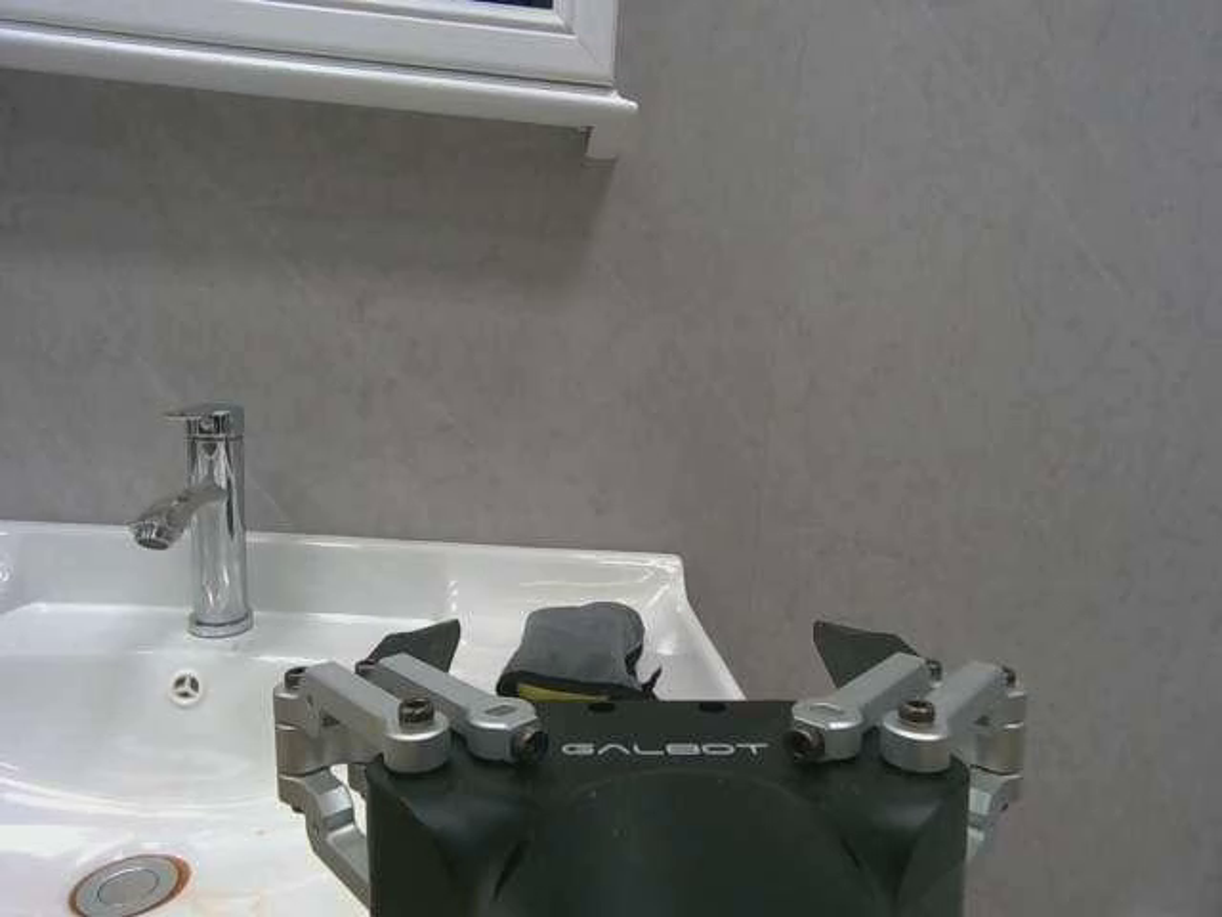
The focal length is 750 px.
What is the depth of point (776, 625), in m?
0.75
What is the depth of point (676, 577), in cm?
69.0
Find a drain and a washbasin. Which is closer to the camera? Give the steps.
Drain: at (128, 887), depth: about 50.1 cm
Washbasin: at (138, 753), depth: about 56.6 cm
Comparison: 50.1 < 56.6
Answer: drain
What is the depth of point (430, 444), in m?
0.69
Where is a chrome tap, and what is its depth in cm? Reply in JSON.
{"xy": [210, 505], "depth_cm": 59.3}
